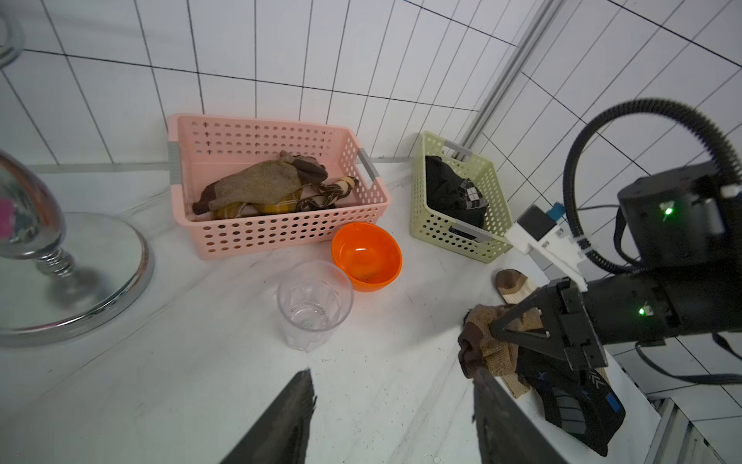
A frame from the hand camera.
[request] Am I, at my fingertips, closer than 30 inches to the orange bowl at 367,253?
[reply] Yes
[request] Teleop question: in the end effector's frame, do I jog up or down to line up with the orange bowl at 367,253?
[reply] Down
